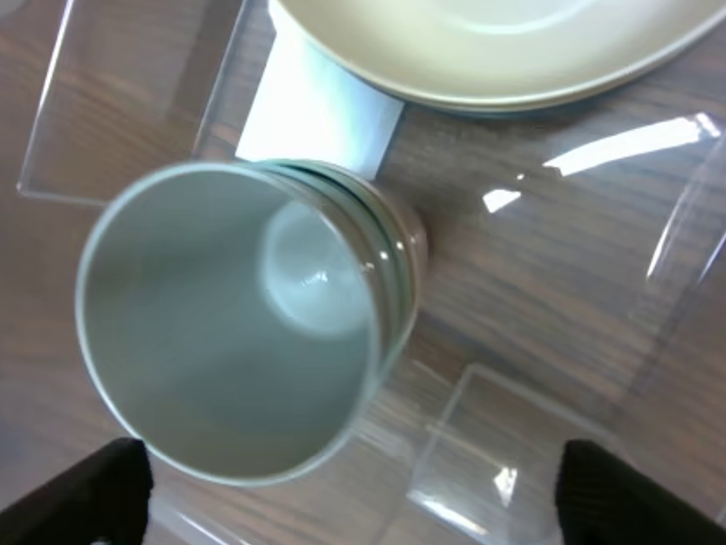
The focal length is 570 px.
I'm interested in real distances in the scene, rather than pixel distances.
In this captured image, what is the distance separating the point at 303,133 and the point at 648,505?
0.760ft

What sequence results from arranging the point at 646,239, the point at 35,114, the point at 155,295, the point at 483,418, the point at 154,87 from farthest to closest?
the point at 35,114 > the point at 154,87 > the point at 483,418 > the point at 646,239 > the point at 155,295

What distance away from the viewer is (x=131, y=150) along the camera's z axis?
303 millimetres

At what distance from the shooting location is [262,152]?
0.913 feet

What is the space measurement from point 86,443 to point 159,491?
5.5 centimetres

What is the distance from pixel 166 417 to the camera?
0.468 feet

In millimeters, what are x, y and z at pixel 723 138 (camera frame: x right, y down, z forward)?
(142, -53, 225)

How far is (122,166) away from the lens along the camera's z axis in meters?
0.31

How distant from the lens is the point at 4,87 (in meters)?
0.32

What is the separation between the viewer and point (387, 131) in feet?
0.85

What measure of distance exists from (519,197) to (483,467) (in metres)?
0.13

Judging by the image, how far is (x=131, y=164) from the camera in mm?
304

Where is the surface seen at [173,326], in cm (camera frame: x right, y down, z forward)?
(-5.6, 1.6, 16.6)

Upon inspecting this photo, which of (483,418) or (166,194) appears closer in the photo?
(166,194)

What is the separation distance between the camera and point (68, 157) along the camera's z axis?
0.32 m

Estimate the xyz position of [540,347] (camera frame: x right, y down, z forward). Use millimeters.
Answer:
(79, 33, 254)

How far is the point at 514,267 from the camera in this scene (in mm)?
253

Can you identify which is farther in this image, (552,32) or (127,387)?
(552,32)

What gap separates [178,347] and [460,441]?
0.16m

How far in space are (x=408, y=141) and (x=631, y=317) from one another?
12.3 centimetres

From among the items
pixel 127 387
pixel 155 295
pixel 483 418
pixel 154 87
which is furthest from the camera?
pixel 154 87

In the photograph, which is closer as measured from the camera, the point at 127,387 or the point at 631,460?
the point at 127,387

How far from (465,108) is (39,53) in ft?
0.91
